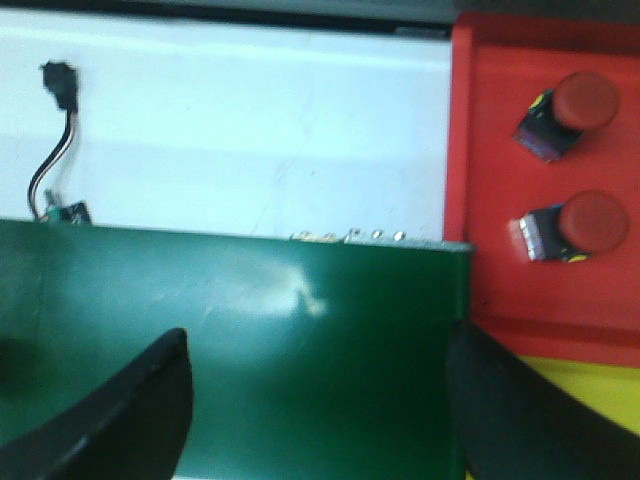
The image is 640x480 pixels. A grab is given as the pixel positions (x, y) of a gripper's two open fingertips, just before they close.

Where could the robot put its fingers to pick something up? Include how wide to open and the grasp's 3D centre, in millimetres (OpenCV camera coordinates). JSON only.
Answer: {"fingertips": [[531, 81], [596, 152]], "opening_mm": 63, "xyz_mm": [163, -74, 328]}

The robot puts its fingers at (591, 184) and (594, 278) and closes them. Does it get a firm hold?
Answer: Yes

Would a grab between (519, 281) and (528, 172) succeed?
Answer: No

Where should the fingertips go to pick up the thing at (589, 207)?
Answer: [[555, 184], [589, 273]]

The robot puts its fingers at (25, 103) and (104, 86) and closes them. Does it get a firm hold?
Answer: Yes

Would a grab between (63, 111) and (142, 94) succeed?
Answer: No

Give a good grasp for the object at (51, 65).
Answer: [[36, 91], [89, 88]]

